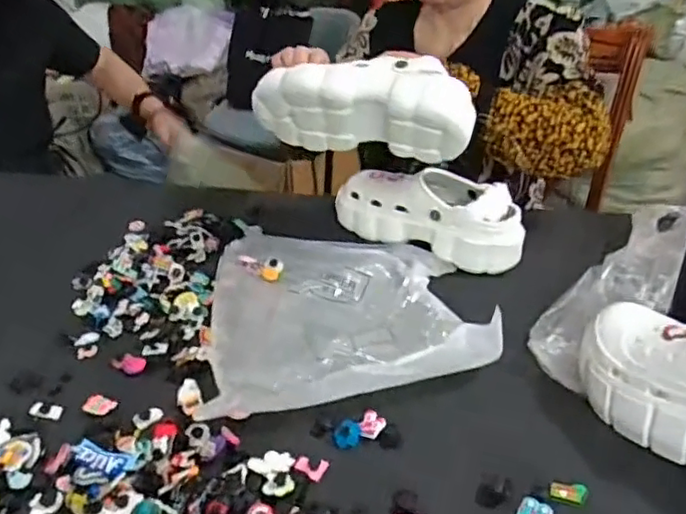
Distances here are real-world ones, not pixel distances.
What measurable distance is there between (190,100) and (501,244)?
224.5cm

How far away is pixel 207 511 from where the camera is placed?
0.496 meters

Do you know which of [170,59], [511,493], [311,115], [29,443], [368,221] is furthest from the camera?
[170,59]

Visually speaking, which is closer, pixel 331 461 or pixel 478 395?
pixel 331 461

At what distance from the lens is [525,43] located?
921 mm

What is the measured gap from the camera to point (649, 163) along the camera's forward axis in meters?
2.312

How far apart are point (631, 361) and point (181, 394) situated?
422 millimetres

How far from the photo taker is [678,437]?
51.9 cm

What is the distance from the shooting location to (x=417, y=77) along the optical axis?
745 millimetres

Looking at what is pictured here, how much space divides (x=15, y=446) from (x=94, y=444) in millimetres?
74

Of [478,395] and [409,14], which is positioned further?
[409,14]

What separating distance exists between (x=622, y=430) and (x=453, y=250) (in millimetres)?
315

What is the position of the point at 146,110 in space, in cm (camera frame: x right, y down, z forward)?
(-43.6, -32.5, 139.9)

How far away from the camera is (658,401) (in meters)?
0.527

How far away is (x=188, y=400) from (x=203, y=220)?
1.166 feet

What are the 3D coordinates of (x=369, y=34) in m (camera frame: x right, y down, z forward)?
(0.046, -0.385, 1.090)

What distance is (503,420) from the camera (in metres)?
0.583

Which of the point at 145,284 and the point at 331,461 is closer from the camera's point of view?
the point at 331,461

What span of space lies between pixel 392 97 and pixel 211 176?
30.68 inches

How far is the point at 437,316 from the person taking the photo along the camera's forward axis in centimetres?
68.0

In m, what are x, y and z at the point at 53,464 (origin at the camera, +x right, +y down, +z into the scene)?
(-0.254, 0.182, 0.552)

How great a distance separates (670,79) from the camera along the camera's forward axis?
2.198 m

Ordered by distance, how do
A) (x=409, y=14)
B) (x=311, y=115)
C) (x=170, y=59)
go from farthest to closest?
1. (x=170, y=59)
2. (x=409, y=14)
3. (x=311, y=115)
